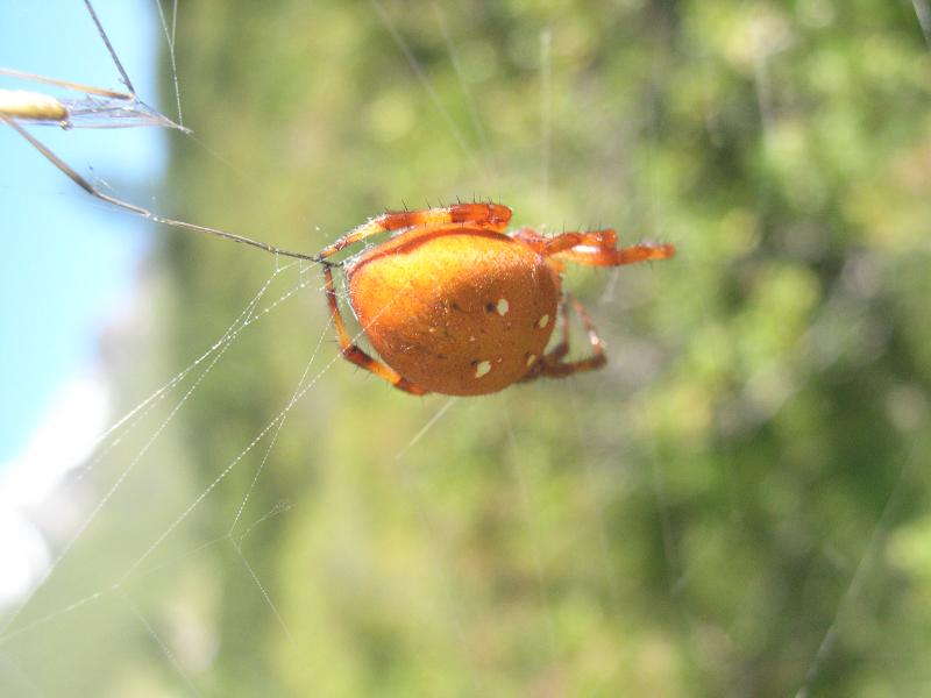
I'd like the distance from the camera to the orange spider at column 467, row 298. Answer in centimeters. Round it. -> 9 centimeters
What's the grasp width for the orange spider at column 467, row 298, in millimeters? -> 13 millimeters
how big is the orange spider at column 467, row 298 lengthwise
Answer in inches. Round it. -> 1 inch
